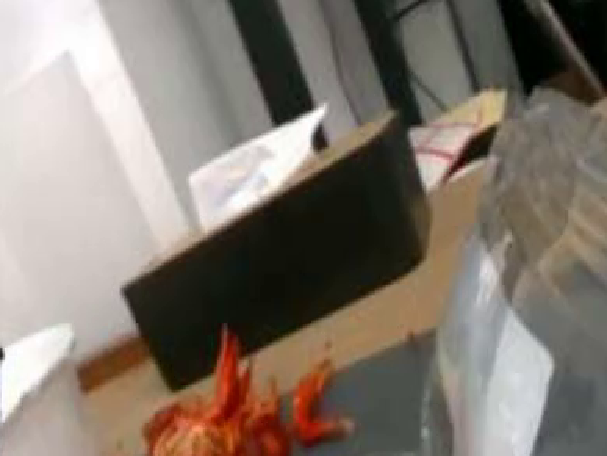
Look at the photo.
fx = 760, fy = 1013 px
> how much behind the spot at column 319, row 442 is the spot at column 299, row 342
14.4cm more distance.
> Seen from the camera, which is farther off, the spot at column 377, row 267 or the spot at column 413, row 389?
I'd go with the spot at column 377, row 267.
> does the spot at column 359, row 358 sit further than 87cm away from the lens
no
> How far away from the viewer does the spot at column 202, row 132 sit?
92.5cm or so.
> I need to know if the spot at column 395, row 337 is closer than 20cm to the camera.
no
> Kindly provide the distance between the spot at column 377, row 267 and the spot at column 319, row 442.
About 16.7cm.
